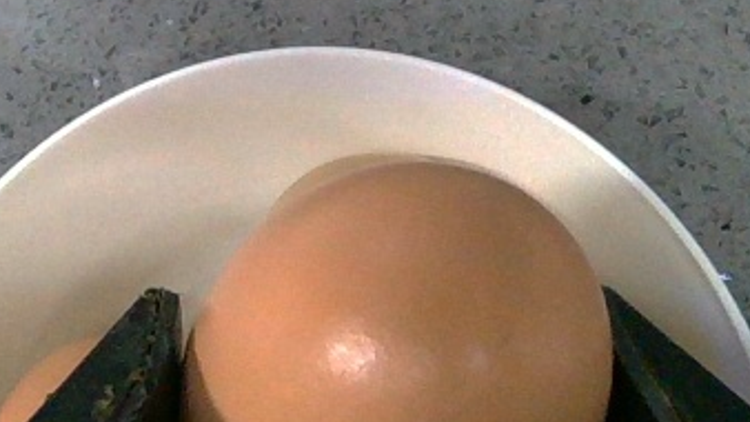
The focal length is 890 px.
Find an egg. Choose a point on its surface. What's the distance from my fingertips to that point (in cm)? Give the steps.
Where the fingertips would meet: at (355, 316), depth ≈ 10.0 cm
Egg: at (400, 356), depth ≈ 7.6 cm
Ahead = object depth − fingertip depth = 7.6 − 10.0 = -2.4 cm
Right of the fingertips ≈ 0.2 cm
Down from the fingertips ≈ -0.2 cm
Total distance = √(ahead² + right² + down²) = √((-2.4)² + 0.2² + (-0.2)²) = 2.4 cm
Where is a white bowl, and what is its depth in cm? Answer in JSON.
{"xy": [138, 196], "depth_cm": 14.7}
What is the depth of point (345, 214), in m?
0.09
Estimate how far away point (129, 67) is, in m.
0.20
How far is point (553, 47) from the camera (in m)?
0.20
